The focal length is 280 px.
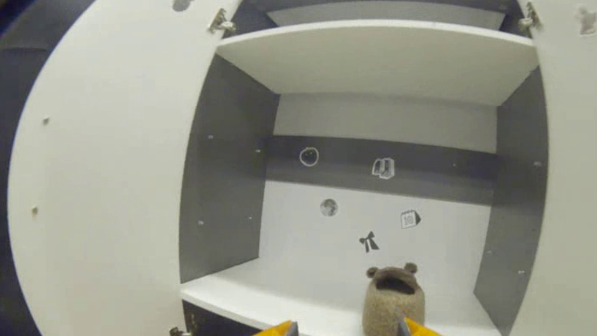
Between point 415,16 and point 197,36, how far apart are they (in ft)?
1.30

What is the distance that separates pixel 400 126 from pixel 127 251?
1.733 feet

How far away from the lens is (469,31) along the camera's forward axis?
10.03 inches

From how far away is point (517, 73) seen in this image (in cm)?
28.9

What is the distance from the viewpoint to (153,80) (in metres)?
0.32

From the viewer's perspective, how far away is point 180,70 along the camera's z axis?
0.36 m

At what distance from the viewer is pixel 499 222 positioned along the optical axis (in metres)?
0.36

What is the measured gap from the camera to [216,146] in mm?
468

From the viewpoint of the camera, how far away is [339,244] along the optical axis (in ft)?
1.75

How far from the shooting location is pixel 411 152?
19.78 inches

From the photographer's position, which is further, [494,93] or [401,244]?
[401,244]

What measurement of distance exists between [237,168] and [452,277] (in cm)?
48.6

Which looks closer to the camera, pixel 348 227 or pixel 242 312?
pixel 242 312

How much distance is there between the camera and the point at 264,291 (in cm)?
40.2

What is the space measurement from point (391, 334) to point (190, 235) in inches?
13.23

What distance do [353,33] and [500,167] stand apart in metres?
0.36

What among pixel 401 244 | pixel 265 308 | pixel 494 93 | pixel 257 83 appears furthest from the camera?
pixel 257 83

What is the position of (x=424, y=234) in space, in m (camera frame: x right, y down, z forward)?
(0.239, 0.140, 0.465)

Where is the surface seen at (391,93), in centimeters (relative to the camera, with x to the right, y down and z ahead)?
(18.3, -18.2, 52.8)

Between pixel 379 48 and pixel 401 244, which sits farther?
pixel 401 244

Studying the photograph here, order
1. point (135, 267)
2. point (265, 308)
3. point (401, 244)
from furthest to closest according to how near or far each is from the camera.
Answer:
1. point (401, 244)
2. point (265, 308)
3. point (135, 267)

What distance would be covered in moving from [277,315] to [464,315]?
11.56 inches

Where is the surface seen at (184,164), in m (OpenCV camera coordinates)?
(-0.175, -0.012, 0.395)
